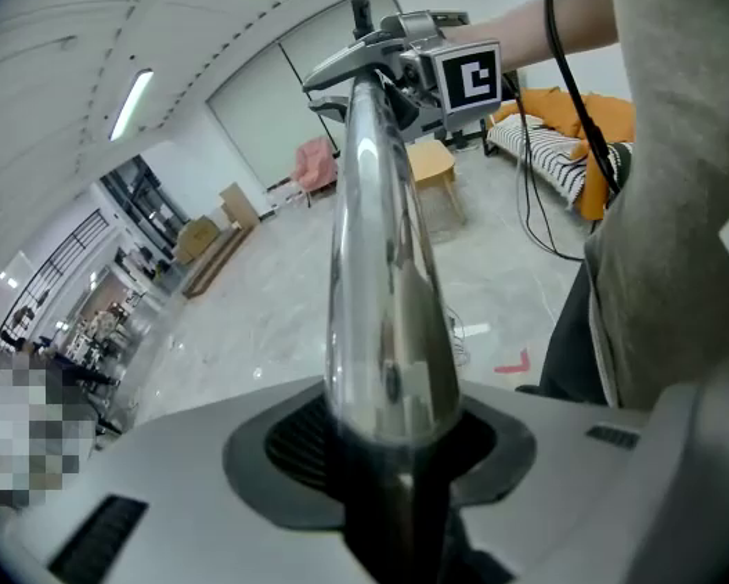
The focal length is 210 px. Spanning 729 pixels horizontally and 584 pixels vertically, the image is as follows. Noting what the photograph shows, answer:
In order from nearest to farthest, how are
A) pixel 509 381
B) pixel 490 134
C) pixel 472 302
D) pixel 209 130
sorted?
pixel 509 381 < pixel 472 302 < pixel 490 134 < pixel 209 130

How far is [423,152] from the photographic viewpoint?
58.34 inches

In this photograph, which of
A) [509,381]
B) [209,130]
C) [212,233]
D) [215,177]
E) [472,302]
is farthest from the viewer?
[212,233]

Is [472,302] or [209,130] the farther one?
[209,130]

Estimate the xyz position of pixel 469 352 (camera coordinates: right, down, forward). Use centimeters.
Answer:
(46.4, 27.5, 85.7)

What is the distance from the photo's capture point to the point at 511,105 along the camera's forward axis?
4.305 feet

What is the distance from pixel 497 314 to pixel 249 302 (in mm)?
2161

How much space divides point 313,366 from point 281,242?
2053mm

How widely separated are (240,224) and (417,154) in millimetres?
4128

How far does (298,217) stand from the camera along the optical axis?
3.101 meters

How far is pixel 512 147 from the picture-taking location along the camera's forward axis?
50.88 inches

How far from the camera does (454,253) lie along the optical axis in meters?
1.261

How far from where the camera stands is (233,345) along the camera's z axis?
170.5cm

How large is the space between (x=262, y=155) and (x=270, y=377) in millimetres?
3580

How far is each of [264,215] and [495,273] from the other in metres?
4.313

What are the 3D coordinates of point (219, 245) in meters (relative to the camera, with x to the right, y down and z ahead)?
(-2.947, -0.889, 3.711)

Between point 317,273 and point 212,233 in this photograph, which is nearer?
point 317,273

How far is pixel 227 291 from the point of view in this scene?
2507 mm

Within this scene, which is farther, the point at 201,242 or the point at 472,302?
the point at 201,242

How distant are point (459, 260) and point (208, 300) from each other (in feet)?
10.434

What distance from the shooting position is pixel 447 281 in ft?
3.797

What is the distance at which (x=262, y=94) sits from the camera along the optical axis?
7.223ft

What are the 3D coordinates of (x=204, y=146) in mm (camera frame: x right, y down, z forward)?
(-3014, -2614, 2799)
